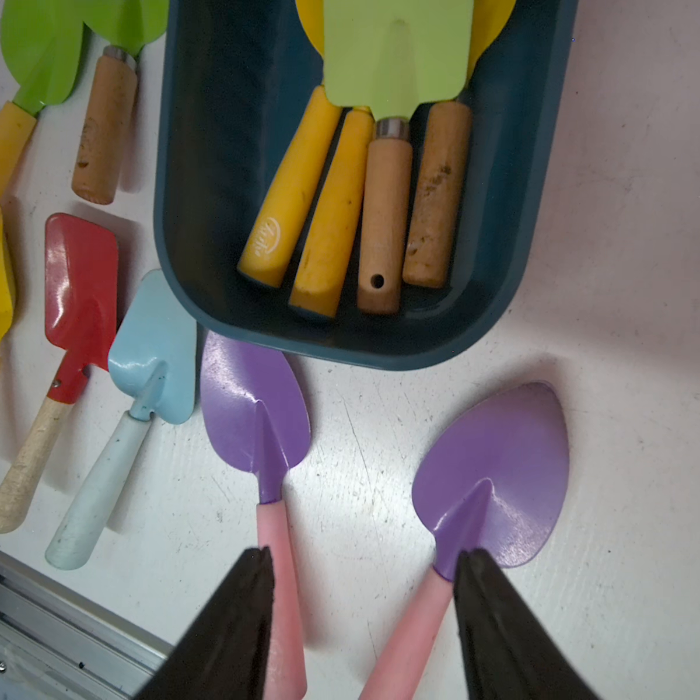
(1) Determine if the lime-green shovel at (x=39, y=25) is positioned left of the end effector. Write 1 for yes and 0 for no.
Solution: 1
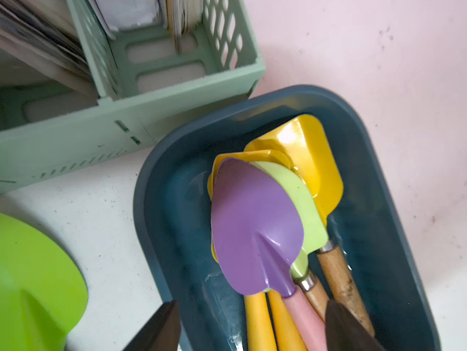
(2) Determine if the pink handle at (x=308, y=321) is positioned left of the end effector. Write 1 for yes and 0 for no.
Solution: 0
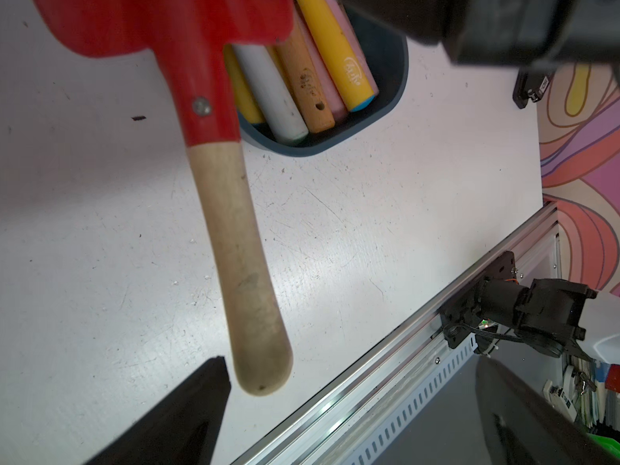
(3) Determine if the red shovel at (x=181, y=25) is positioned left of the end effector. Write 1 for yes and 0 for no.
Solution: 1
